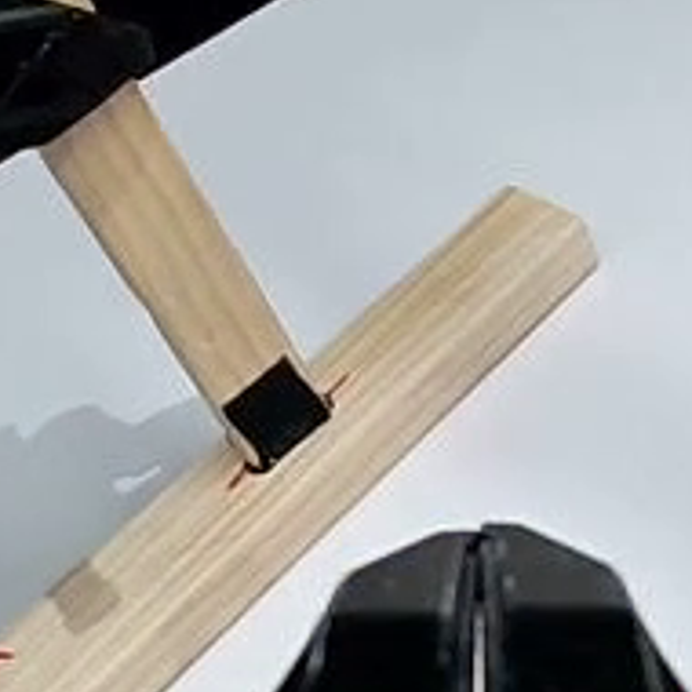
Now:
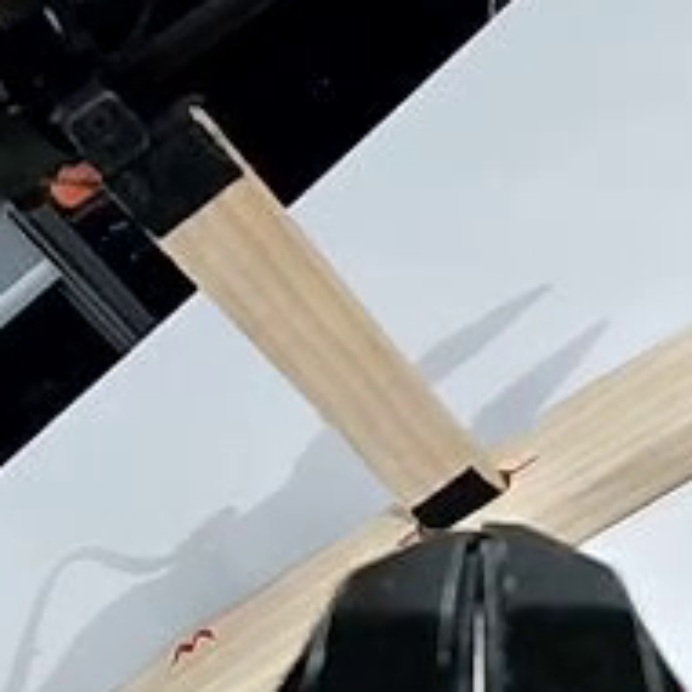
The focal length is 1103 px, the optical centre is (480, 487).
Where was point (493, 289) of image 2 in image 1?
[428, 159]
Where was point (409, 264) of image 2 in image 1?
[341, 117]
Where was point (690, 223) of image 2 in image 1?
[638, 131]
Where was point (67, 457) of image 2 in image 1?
out of view
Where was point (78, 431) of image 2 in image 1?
out of view
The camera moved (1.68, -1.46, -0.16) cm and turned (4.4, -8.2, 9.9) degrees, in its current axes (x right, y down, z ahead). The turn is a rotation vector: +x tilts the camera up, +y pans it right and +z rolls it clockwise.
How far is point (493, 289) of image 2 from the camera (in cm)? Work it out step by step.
In image 1: (428, 159)
Lens distortion: small
With the camera's turn undone = (428, 159) rotated by (-4.4, 8.2, -9.9) degrees = (537, 249)
Parallax in x = 537 − 493 = 44 px
Pixels from centre = 537 − 480 = 57 px
Depth = (focal length × move right − pixels from centre × move ahead) ÷ parallax = (1103 × 1.68 − 57 × (-0.16)) ÷ 44 = (1853.04 − (-9.12)) ÷ 44 = 1862.16 ÷ 44 = 42.3 cm
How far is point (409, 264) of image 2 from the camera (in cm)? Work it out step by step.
In image 1: (341, 117)
Lens distortion: small
With the camera's turn undone = (341, 117) rotated by (-4.4, 8.2, -9.9) degrees = (448, 227)
Parallax in x = 448 − 409 = 39 px
Pixels from centre = 448 − 480 = -32 px
Depth = (focal length × move right − pixels from centre × move ahead) ÷ parallax = (1103 × 1.68 − (-32) × (-0.16)) ÷ 39 = (1853.04 − 5.12) ÷ 39 = 1847.92 ÷ 39 = 47.4 cm
